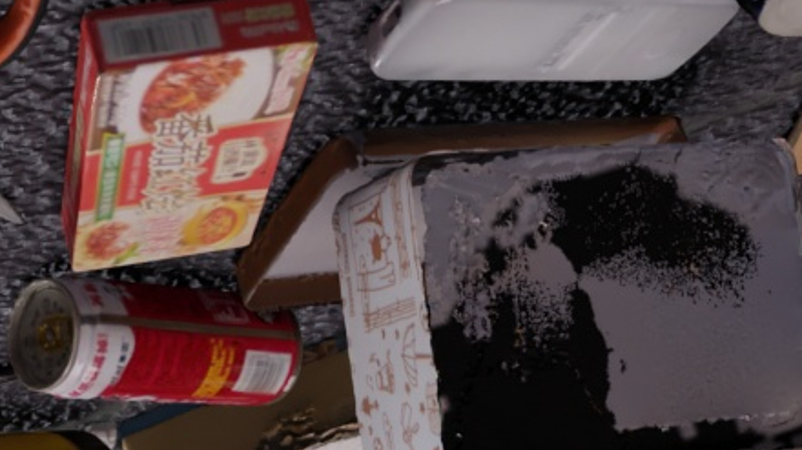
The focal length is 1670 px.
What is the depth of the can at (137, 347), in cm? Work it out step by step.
Edges: (8, 334), (300, 345)
Physical size ≈ 13.2 cm
Size in pixels = sqrt((300 - 8)^2 + (345 - 334)^2) = 292 px
Depth = focal length * physical size / size in pixels = 1670 * 13.2 / 292 = 75.5 cm
